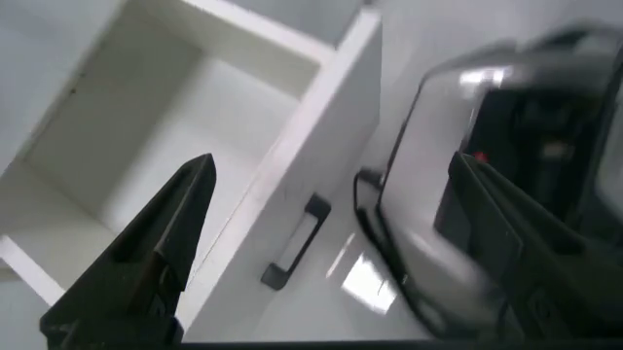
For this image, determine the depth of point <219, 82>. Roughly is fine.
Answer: Estimated at 44 centimetres.
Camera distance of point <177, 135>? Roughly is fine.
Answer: I'd say 44 centimetres.
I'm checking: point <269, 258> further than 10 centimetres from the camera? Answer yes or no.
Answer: Yes.
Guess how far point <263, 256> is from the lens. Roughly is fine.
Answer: Point <263, 256> sits about 27 centimetres away.
